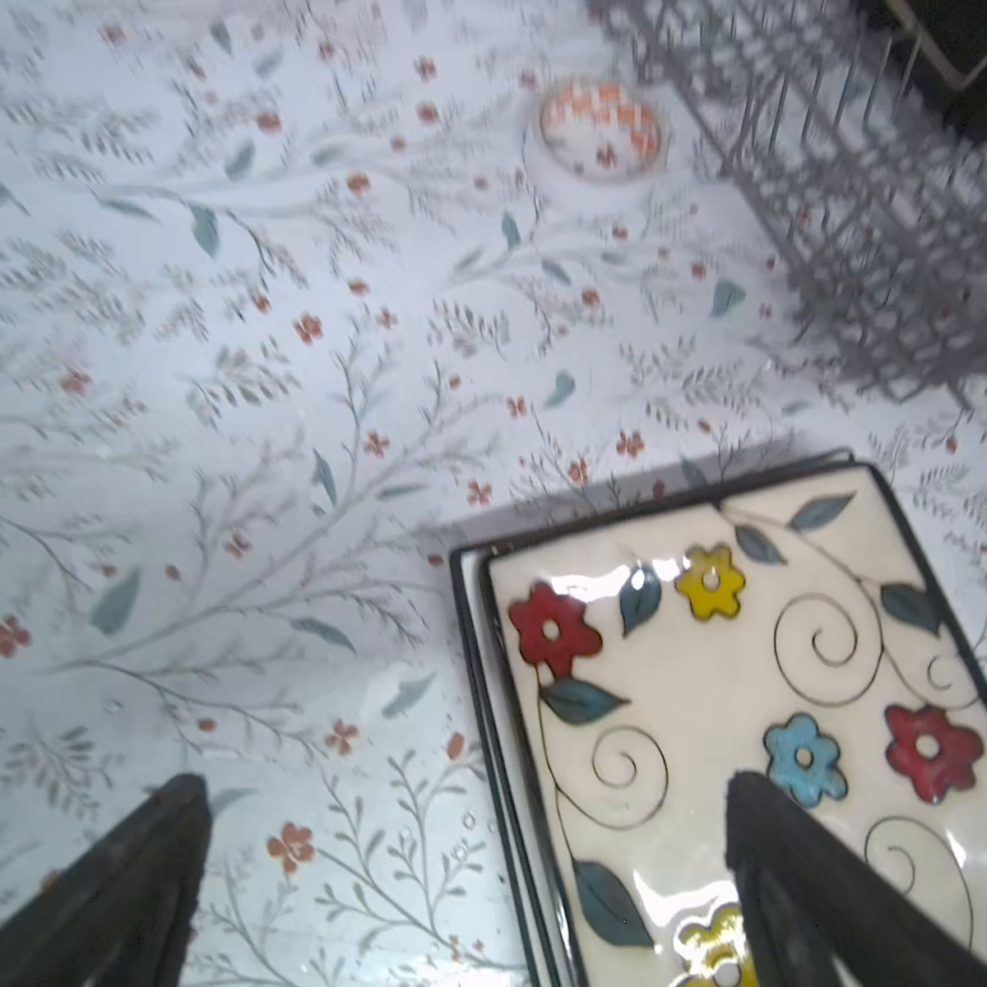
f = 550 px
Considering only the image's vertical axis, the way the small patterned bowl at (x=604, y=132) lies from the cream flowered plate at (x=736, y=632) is up.
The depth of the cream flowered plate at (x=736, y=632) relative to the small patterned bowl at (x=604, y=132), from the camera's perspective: closer.
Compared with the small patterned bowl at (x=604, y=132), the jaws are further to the left in the image.
